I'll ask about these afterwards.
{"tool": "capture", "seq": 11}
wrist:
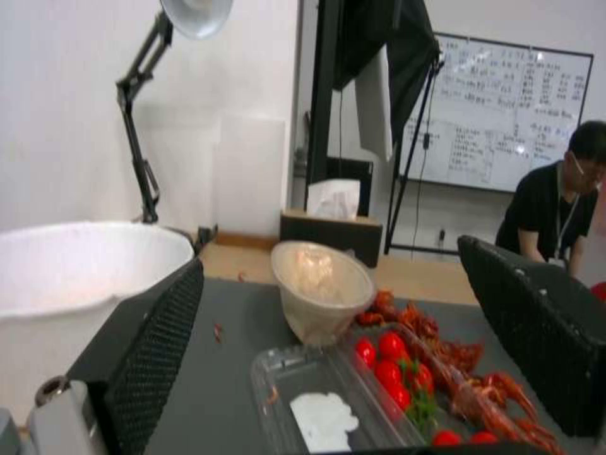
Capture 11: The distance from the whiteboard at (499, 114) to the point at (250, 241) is 246.3cm.
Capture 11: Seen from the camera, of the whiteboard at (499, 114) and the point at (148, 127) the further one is the whiteboard at (499, 114).
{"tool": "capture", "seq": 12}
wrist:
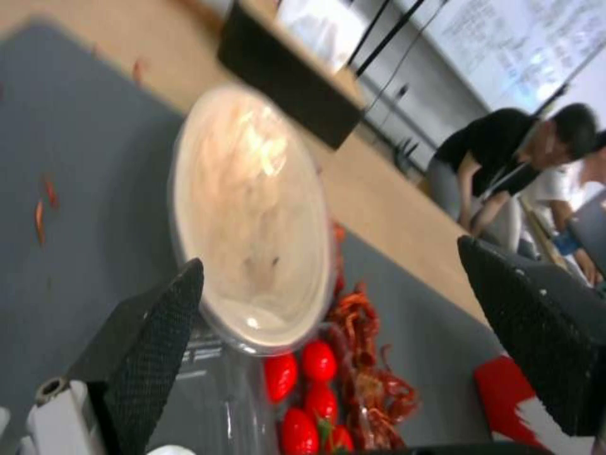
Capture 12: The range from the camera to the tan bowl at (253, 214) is 28.9cm.
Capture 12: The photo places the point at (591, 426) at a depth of 7.0cm.
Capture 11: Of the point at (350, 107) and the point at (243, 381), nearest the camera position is the point at (243, 381).
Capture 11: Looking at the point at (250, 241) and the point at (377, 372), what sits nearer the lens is the point at (377, 372).
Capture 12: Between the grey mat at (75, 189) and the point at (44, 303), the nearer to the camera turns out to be the point at (44, 303).
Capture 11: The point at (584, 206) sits 156.4cm from the camera.
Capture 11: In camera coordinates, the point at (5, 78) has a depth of 72.5cm.
